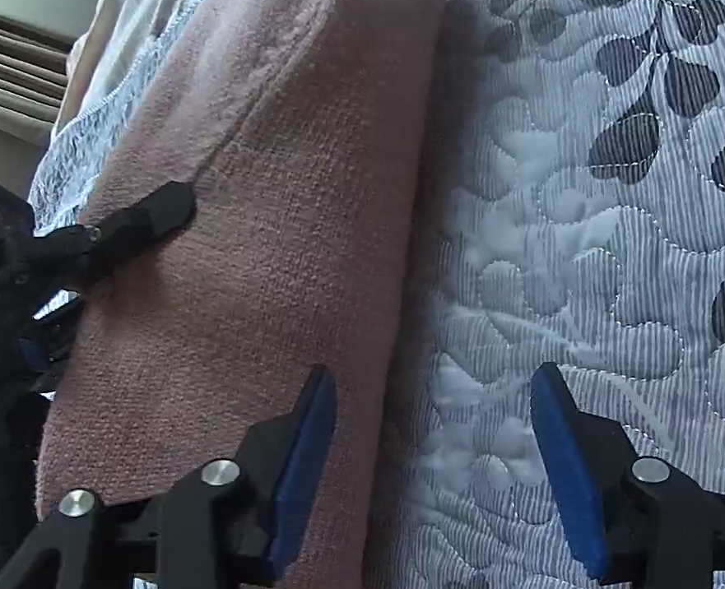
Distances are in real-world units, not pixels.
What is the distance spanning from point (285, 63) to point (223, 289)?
85mm

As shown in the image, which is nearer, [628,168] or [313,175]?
[628,168]

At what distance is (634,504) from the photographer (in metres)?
0.069

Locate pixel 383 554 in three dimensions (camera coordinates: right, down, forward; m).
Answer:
(0.005, 0.102, 0.179)

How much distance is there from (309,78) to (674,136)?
0.408 feet

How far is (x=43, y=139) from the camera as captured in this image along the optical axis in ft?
3.860

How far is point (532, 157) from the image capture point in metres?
0.163

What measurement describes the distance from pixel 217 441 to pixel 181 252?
0.067 metres

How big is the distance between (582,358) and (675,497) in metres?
0.073

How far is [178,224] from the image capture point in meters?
0.175

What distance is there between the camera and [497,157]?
0.571 ft

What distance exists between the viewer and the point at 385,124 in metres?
0.176

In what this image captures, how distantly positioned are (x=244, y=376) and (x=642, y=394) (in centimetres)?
12.2

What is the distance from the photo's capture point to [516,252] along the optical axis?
0.161 m

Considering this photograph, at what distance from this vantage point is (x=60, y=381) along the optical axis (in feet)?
0.561

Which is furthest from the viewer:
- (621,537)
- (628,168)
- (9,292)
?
(9,292)

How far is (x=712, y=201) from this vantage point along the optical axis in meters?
0.110

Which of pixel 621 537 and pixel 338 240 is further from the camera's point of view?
pixel 338 240

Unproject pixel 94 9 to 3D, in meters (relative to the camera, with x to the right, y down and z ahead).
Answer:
(-0.893, -0.862, 1.259)

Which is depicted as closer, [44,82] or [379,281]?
[379,281]

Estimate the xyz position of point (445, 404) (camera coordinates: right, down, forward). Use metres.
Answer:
(0.028, 0.038, 0.169)

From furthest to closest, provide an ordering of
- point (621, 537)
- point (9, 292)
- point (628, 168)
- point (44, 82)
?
point (44, 82) > point (9, 292) > point (628, 168) > point (621, 537)

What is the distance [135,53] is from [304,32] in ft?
1.713
